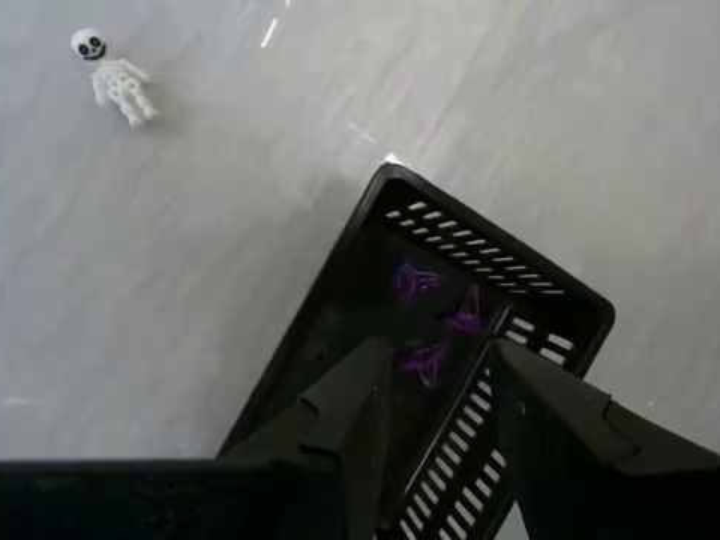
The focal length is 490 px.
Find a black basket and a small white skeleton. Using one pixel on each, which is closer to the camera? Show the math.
Black basket: at (425, 263), depth ≈ 22.0 cm
Small white skeleton: at (120, 77), depth ≈ 17.2 cm
Compare the depths: 17.2 < 22.0
Closer: small white skeleton
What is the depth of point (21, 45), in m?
0.170
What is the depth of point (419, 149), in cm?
21.6
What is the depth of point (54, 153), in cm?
17.8
